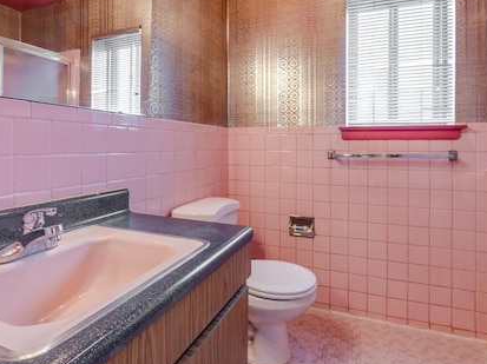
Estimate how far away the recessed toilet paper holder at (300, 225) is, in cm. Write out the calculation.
Endpoints: (288, 226), (314, 226)
Actual size ~ 16.8 cm
Apparent size = 314 - 288 = 26 px
Focal length ~ 310 px
Depth = focal length * actual size / apparent size = 310 * 16.8 / 26 = 200.3 cm
